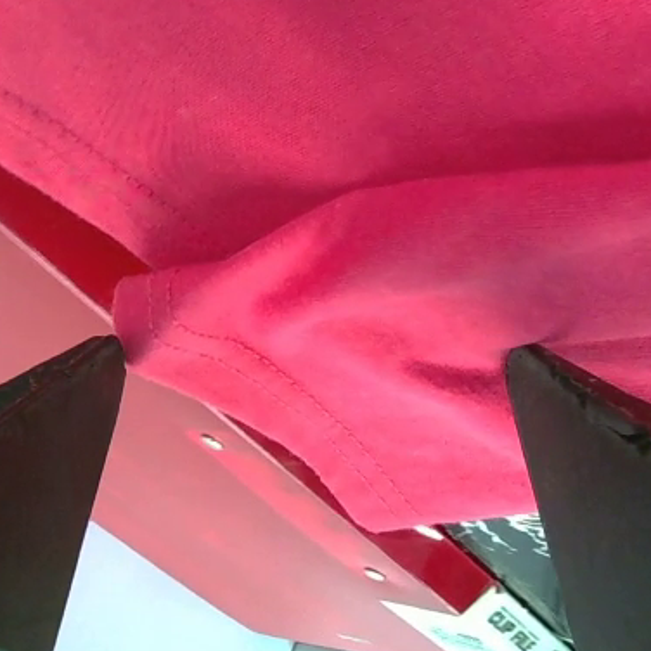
### Is the small white label leftwards compared to the claw? True or false?
False

